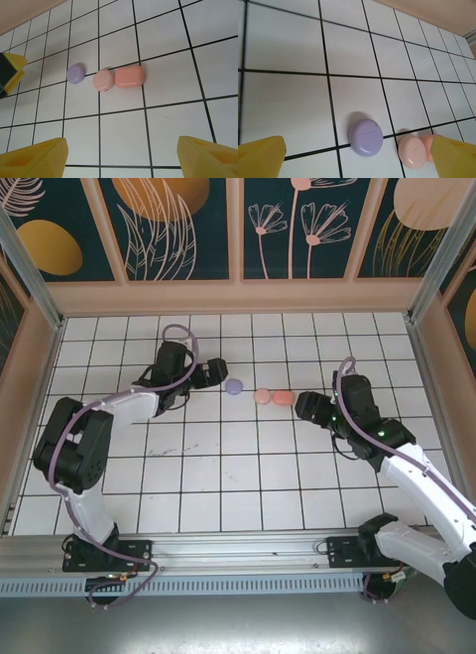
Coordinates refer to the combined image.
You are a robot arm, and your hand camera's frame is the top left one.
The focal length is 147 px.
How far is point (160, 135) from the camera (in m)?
0.251
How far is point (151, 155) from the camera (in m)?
0.248
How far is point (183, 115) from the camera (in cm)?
24.5
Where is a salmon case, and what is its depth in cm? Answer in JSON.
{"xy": [129, 76], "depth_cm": 28.5}
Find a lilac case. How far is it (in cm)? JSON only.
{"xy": [76, 73], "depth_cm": 36.0}
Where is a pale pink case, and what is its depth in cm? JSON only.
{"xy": [103, 80], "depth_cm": 30.9}
